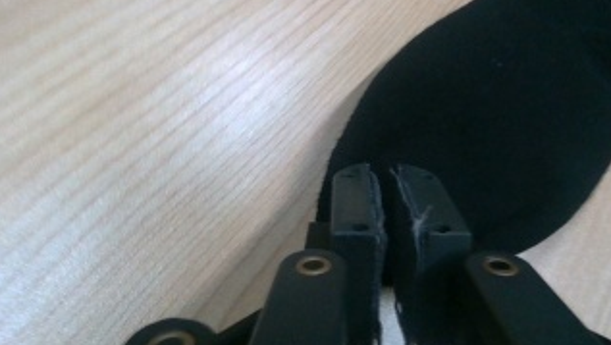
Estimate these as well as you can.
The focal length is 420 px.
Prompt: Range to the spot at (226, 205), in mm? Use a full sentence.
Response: In camera coordinates, the spot at (226, 205) has a depth of 117 millimeters.

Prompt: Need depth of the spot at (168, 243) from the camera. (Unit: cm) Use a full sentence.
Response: The distance from the camera to the spot at (168, 243) is 11.0 centimeters.

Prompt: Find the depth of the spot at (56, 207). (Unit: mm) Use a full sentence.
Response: The spot at (56, 207) has a depth from the camera of 110 millimeters.

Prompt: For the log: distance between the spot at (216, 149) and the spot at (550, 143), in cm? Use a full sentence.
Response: The estimated distance from the spot at (550, 143) to the spot at (216, 149) is 11.0 centimeters.

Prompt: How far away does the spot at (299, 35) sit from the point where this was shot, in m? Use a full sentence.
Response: Looking through the camera, the spot at (299, 35) is about 0.149 meters away.

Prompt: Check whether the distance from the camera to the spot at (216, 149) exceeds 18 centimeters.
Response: No

